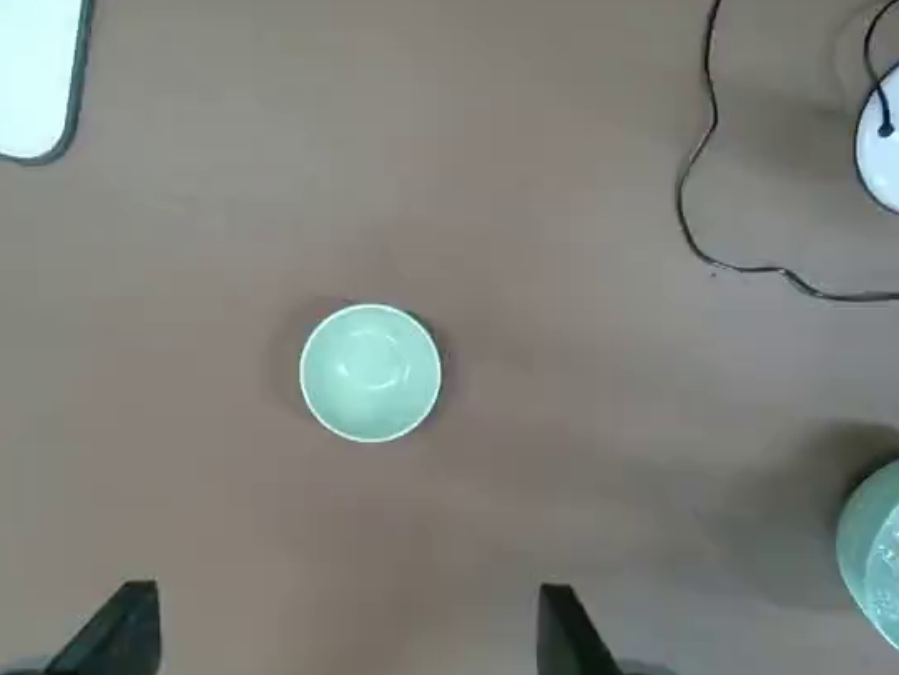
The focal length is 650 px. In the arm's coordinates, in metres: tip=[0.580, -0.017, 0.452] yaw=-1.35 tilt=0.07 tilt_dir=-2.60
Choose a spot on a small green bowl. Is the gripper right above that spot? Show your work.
Small green bowl: at (371, 369)
Where the gripper would land: (375, 348)
Error right in the image ≈ -0.003 m
Error up in the image ≈ -0.020 m
Image right, in the arm's axes = (cos(yaw), sin(yaw)) = (cos(-1.35), sin(-1.35)) = (0.219, -0.976)
Image up, in the arm's axes = (-sin(yaw), cos(yaw)) = (0.976, 0.219)
Move = error right × image right + error up × image up = -0.003 × (0.219, -0.976) + (-0.020) × (0.976, 0.219) = (-0.020, -0.001) m
New position = tip + move = (0.580, -0.017) + (-0.020, -0.001) = (0.560, -0.018) m
Length of the move = √((-0.020)² + (-0.001)²) = 0.02002 m
Lined up (within 0.02 m)? 0.02002 ≥ 0.02, so no
